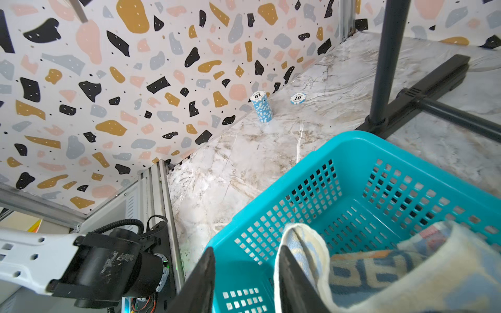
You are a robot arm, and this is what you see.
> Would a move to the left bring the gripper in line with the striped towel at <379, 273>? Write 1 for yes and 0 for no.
0
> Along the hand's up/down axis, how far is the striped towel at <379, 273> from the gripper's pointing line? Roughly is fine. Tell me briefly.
10cm down in the wrist view.
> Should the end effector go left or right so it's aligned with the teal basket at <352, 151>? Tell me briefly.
My answer: right.
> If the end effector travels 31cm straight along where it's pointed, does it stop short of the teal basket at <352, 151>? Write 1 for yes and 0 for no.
0
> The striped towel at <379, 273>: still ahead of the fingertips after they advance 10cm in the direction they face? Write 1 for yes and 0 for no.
0
